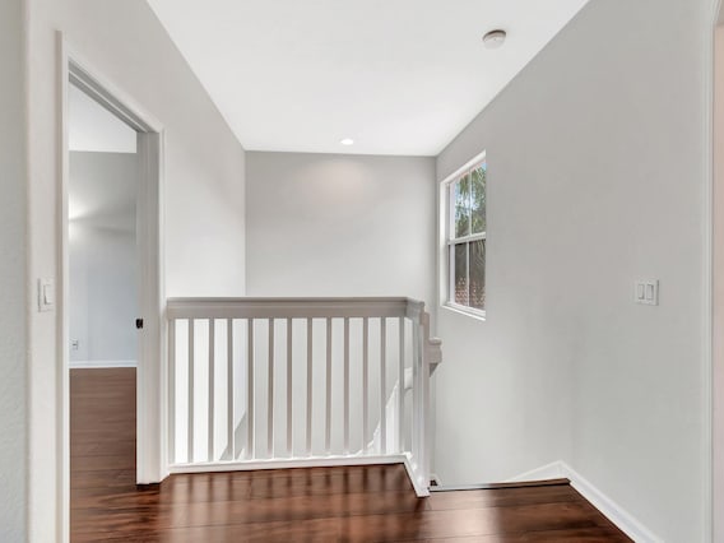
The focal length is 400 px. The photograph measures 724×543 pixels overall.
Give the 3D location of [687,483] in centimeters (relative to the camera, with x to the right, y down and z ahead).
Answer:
(117, 76, 139)

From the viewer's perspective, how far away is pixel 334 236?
4.66 metres

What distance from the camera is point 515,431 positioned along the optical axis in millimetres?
2617

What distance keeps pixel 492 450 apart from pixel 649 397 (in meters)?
1.65

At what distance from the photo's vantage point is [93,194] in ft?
15.0

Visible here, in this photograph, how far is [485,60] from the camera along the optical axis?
2.47 metres

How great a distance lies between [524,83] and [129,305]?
14.9 feet

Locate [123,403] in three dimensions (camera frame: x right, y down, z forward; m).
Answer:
(-1.98, 1.10, 3.35)

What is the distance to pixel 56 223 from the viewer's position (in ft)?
4.42

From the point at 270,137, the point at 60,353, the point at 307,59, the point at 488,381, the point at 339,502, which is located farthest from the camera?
the point at 270,137

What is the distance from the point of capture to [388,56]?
244 cm

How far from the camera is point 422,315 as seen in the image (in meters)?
1.92

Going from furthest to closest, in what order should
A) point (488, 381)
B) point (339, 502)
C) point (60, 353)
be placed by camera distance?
point (488, 381), point (339, 502), point (60, 353)

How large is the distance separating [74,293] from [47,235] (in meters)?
3.94

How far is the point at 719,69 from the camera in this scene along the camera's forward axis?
4.17ft

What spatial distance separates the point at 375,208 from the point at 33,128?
364cm

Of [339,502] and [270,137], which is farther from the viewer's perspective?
[270,137]

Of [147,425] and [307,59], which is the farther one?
[307,59]

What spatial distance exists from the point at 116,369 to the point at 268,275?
1948mm

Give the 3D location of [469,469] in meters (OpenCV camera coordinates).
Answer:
(0.94, 1.72, 3.41)

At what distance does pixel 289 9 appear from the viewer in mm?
2029

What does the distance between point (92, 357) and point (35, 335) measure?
3938 millimetres

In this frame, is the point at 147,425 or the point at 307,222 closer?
the point at 147,425
